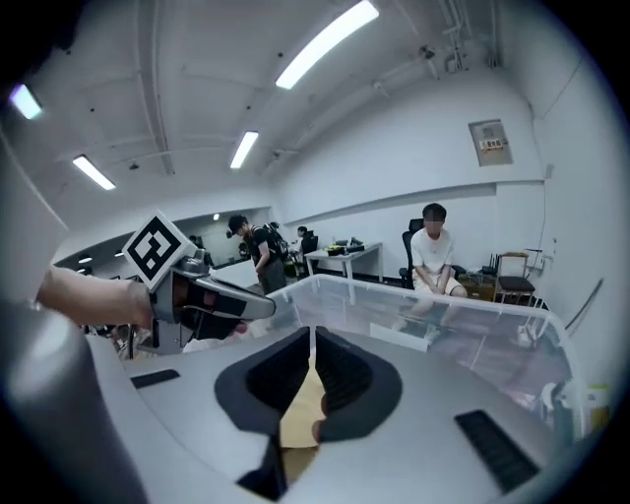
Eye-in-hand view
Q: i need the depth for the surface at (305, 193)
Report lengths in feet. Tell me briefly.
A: Looks like 11.2 feet.
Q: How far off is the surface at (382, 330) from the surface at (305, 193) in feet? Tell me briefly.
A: Roughly 11.6 feet in a straight line.
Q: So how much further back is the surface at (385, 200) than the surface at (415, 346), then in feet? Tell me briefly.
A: Just about 6.3 feet.
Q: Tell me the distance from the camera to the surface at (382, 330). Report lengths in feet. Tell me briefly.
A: Looks like 1.1 feet.
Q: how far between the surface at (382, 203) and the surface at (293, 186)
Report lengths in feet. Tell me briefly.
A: About 7.8 feet.
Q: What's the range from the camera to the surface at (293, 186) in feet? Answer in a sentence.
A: It's about 12.1 feet away.
